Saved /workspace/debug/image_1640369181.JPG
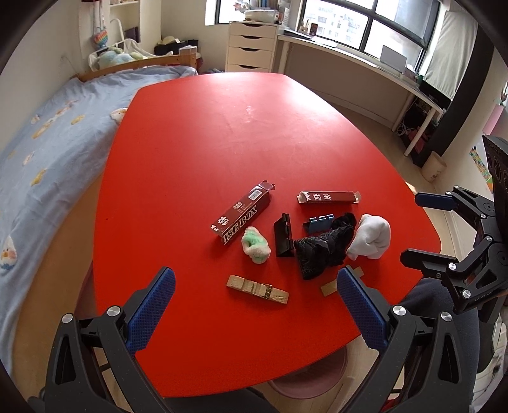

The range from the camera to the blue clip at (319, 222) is 21 centimetres.
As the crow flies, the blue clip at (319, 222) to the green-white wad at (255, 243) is 8 centimetres.
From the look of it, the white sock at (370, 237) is 18 centimetres from the camera.
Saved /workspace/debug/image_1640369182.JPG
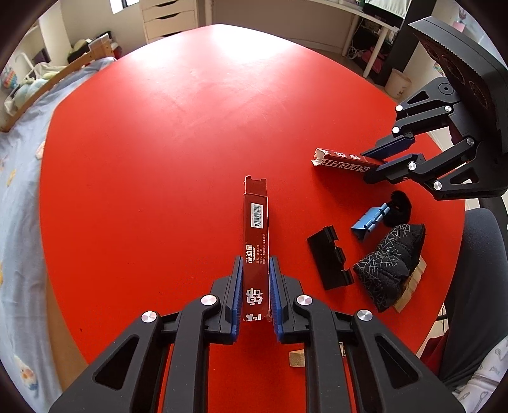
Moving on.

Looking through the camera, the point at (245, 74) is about 22 centimetres away.
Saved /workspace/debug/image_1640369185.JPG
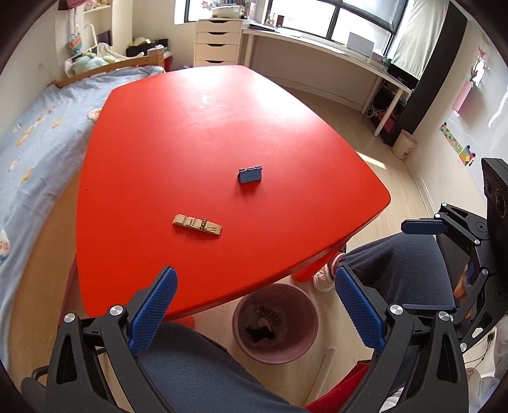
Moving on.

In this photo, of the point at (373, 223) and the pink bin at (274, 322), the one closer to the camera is the pink bin at (274, 322).
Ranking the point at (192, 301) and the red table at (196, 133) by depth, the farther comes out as the red table at (196, 133).
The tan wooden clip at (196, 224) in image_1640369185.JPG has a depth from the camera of 22 centimetres.
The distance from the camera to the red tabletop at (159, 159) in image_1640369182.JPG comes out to 16 centimetres.
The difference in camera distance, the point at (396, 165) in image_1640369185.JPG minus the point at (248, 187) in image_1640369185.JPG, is 102 centimetres.
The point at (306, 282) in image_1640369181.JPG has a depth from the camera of 19 centimetres.
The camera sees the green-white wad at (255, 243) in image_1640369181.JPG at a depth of 18 centimetres.
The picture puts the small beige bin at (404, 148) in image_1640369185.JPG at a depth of 128 centimetres.
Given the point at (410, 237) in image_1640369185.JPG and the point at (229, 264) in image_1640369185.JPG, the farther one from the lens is the point at (410, 237) in image_1640369185.JPG.
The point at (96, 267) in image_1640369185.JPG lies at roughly 17 centimetres from the camera.
